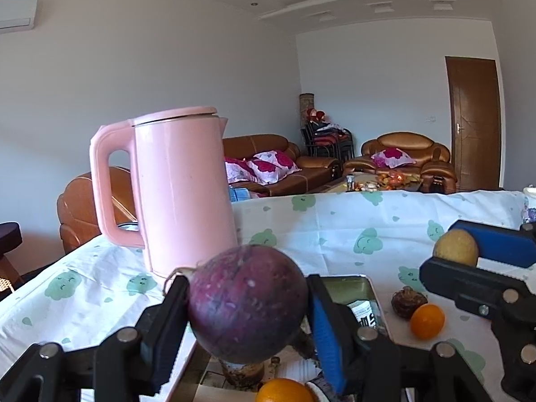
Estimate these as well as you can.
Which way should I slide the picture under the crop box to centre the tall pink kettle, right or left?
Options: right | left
right
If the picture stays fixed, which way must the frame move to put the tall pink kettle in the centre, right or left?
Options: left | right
left
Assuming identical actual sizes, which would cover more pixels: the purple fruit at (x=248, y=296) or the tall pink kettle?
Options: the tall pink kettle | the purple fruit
the purple fruit
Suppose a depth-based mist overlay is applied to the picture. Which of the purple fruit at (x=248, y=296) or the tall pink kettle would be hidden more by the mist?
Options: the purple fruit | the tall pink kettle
the tall pink kettle
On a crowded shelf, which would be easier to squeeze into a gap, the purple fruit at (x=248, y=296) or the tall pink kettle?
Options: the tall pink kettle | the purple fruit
the purple fruit
